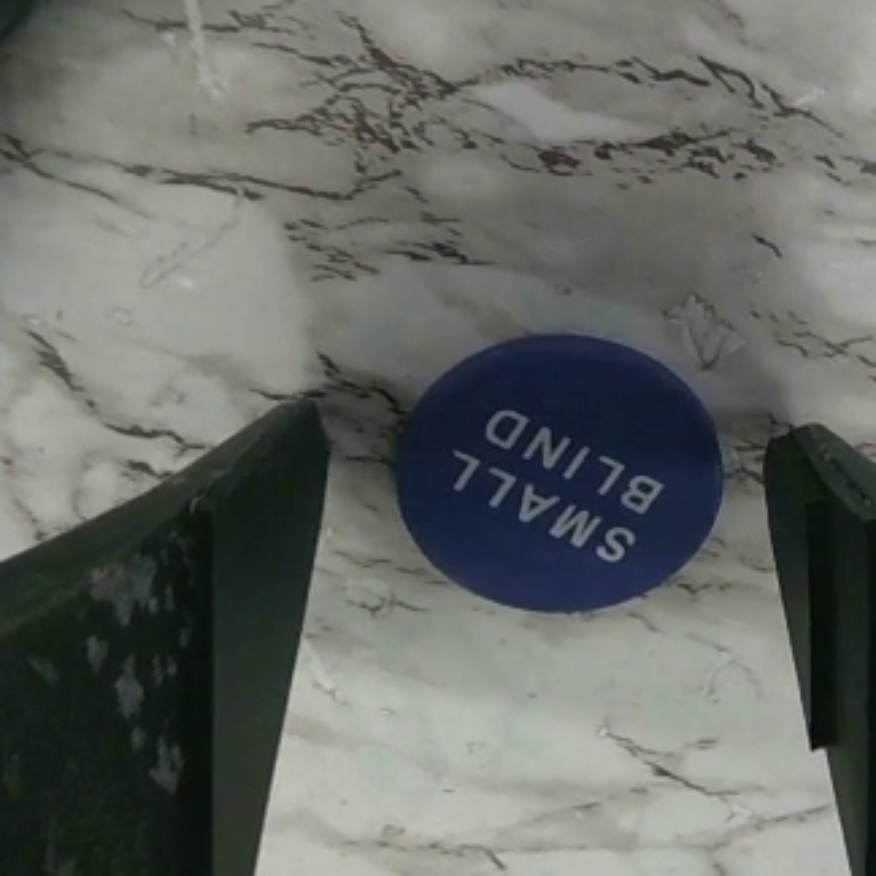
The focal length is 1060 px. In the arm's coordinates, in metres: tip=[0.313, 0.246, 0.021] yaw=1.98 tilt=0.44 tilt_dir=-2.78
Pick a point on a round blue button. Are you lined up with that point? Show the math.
Round blue button: pixel (558, 458)
Going straight down, the gripper lands at: (550, 446)
Gap right in the image ~ 0.001 m
Gap up in the image ~ -0.002 m
Image right, in the arm's axes = (cos(yaw), sin(yaw)) = (cos(1.98), sin(1.98)) = (-0.398, 0.917)
Image up, in the arm's axes = (-sin(yaw), cos(yaw)) = (-0.917, -0.398)
Move = gap right * image right + gap up * image up = 0.001 * (-0.398, 0.917) + (-0.002) * (-0.917, -0.398) = (0.001, 0.002) m
Target = tip + move = (0.313, 0.246) + (0.001, 0.002) = (0.314, 0.248) m
Length of the move = sqrt(0.001**2 + 0.002**2) = 0.002 m
Lined up (within 0.02 m)? 0.002 < 0.02, so yes
